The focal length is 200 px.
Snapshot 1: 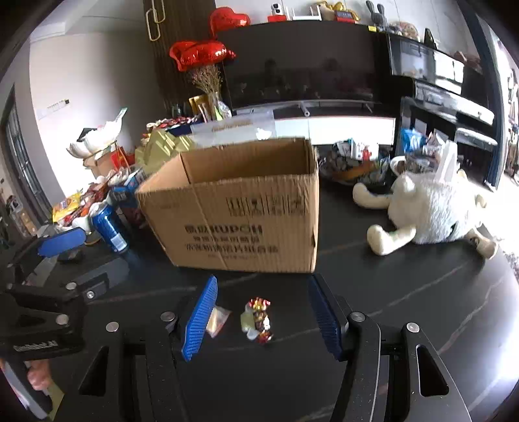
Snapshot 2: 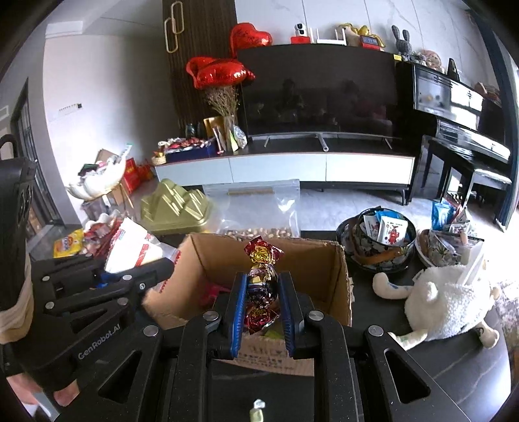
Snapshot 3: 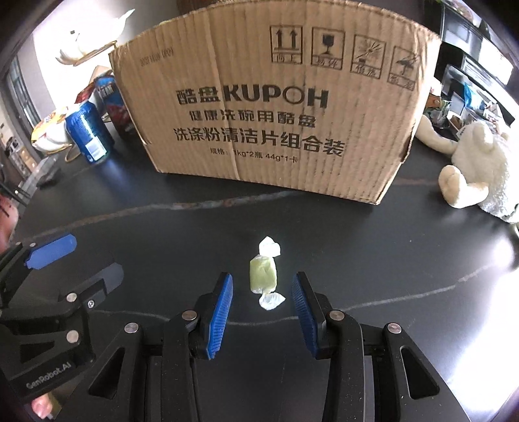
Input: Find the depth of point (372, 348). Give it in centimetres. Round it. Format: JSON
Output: {"estimate_cm": 6}
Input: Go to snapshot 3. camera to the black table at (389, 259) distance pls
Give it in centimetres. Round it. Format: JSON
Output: {"estimate_cm": 14}
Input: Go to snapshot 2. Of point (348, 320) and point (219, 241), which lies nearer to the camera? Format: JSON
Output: {"estimate": "point (348, 320)"}
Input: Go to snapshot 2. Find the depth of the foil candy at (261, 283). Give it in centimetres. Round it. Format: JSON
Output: {"estimate_cm": 11}
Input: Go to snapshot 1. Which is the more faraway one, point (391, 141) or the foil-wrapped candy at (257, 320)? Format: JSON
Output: {"estimate": "point (391, 141)"}
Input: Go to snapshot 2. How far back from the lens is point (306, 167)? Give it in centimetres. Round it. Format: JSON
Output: {"estimate_cm": 123}
